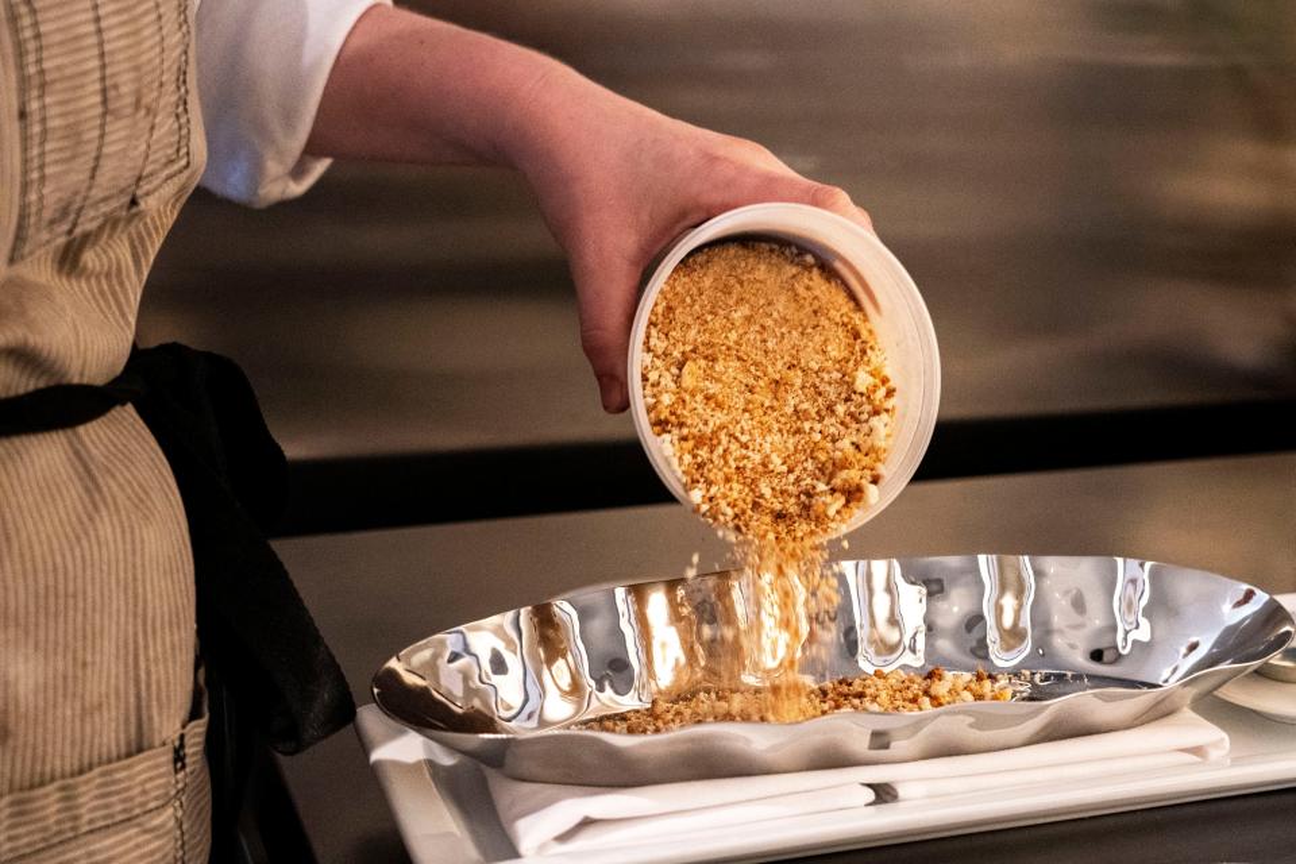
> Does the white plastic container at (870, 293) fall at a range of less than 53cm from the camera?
No.
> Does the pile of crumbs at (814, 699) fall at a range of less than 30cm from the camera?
No.
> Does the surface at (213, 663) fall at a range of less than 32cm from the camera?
No.
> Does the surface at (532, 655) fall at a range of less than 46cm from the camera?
No.
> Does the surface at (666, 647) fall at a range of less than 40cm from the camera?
No.
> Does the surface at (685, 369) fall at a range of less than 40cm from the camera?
No.
